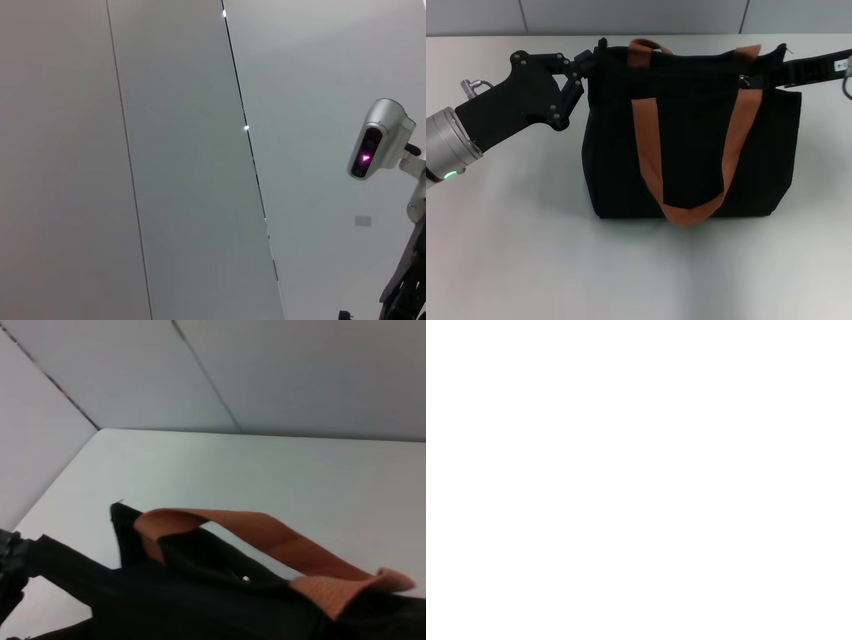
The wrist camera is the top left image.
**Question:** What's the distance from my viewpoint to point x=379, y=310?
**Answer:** approx. 78.4 centimeters

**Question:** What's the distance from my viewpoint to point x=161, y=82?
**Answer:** approx. 69.3 centimeters

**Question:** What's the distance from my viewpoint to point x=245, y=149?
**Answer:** approx. 90.9 centimeters

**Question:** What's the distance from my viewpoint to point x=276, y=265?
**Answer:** approx. 89.1 centimeters

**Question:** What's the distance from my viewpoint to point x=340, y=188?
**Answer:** approx. 83.6 centimeters

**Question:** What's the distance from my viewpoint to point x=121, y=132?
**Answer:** approx. 57.1 centimeters

